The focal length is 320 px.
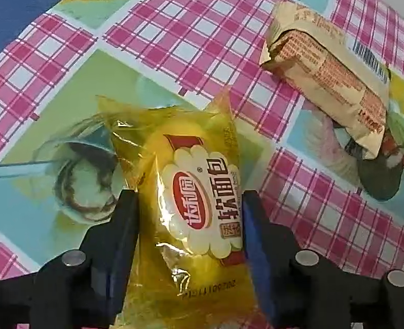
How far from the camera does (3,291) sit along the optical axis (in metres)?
0.068

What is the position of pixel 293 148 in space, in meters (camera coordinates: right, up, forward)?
(0.052, 0.008, 0.176)

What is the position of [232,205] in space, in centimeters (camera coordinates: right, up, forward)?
(1.1, -1.5, 11.1)

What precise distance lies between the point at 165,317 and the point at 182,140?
6.7 cm

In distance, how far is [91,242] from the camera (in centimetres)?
8.7

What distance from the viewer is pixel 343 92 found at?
15.8 centimetres

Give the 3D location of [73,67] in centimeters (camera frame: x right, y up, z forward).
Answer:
(-7.3, 5.3, 16.3)

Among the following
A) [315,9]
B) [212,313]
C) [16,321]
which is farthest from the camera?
[315,9]

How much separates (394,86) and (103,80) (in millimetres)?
214

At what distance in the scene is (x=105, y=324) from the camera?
0.070 meters

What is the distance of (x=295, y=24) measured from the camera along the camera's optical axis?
15.5 cm

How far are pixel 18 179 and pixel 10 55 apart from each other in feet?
0.257

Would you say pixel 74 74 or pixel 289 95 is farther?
pixel 289 95

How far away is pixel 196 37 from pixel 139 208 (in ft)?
0.403

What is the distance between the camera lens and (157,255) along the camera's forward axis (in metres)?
0.107

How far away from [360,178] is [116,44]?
171 mm

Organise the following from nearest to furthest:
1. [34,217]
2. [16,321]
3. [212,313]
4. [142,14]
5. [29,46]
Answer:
1. [16,321]
2. [212,313]
3. [34,217]
4. [29,46]
5. [142,14]

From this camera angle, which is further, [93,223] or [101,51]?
[101,51]

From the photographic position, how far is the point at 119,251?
84 millimetres

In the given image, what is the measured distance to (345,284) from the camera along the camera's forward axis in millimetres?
71

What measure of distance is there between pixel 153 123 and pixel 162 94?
0.050m

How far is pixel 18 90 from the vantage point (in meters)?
0.152

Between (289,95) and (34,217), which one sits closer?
(34,217)
